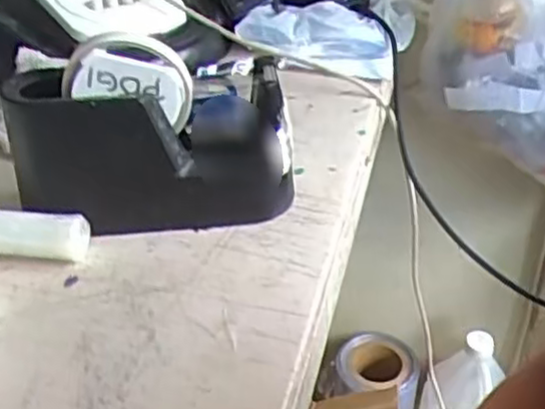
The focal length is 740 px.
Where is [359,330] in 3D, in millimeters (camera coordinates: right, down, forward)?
(139, 202, 1182)

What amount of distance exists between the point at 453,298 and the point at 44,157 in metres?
0.736

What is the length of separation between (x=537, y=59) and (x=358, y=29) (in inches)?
7.23

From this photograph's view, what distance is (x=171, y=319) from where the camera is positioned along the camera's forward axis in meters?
0.453

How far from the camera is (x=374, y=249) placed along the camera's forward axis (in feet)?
3.642

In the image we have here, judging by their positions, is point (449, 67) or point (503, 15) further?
point (449, 67)

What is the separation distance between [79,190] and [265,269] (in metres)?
0.137

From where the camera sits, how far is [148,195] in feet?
1.680

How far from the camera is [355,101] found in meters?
0.682

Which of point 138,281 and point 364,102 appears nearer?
point 138,281

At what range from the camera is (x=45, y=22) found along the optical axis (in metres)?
0.747

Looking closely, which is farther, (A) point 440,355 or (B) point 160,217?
(A) point 440,355

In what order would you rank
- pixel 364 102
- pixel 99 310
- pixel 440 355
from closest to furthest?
pixel 99 310 < pixel 364 102 < pixel 440 355

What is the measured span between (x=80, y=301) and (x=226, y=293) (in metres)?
0.091

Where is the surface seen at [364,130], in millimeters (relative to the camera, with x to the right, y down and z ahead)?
(80, -64, 644)

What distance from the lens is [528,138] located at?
0.764 m

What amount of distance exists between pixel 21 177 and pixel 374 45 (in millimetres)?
386

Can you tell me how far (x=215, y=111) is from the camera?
0.661 meters

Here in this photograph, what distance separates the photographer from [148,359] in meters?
0.425

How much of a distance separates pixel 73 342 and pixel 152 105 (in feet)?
0.518

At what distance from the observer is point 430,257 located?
40.14 inches

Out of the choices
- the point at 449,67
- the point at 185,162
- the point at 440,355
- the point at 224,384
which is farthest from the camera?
the point at 440,355

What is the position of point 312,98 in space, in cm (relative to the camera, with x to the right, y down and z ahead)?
(3.7, -10.0, 69.7)
